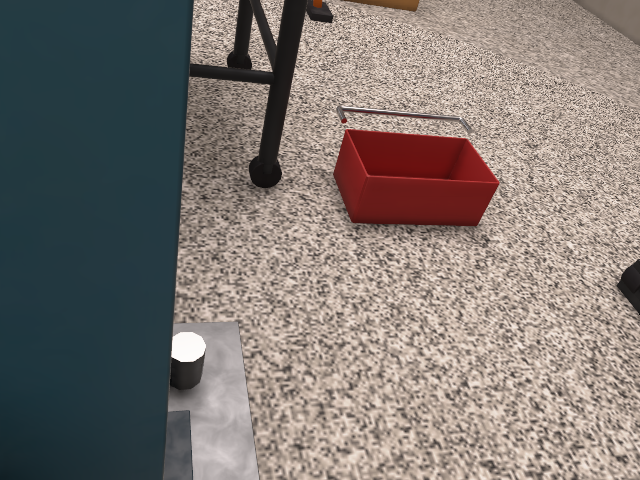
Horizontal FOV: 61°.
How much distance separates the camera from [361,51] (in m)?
2.751

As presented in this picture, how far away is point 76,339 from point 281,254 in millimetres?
1292

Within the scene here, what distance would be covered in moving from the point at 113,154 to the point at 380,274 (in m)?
1.398

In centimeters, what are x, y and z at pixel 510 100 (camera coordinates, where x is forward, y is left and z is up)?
(269.2, -93.5, 68.5)

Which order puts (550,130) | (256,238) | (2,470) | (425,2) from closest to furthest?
(2,470)
(256,238)
(550,130)
(425,2)

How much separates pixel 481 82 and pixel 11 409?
2.852 meters

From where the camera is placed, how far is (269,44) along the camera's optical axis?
163.5cm

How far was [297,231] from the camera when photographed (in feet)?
5.271

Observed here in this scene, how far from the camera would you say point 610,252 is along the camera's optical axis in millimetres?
1879

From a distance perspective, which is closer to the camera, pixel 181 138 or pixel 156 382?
pixel 181 138

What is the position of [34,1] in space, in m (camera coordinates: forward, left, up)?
(0.138, 0.072, 0.060)

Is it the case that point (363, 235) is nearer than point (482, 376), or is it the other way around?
point (482, 376)

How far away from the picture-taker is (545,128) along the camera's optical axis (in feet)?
8.309

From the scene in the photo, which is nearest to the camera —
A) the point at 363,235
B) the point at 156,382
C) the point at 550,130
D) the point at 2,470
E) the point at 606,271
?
the point at 156,382

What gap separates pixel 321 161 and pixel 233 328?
2.921ft

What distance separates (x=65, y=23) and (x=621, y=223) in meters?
2.238

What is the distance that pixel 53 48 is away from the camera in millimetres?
147

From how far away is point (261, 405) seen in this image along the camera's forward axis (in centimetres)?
115.9

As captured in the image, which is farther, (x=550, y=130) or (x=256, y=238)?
(x=550, y=130)

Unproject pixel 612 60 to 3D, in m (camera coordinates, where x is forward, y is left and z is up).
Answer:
(3.560, -1.899, 1.165)

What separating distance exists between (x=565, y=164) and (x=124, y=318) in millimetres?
2382

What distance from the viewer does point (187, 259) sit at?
1.428m

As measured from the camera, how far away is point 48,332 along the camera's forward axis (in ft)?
0.722
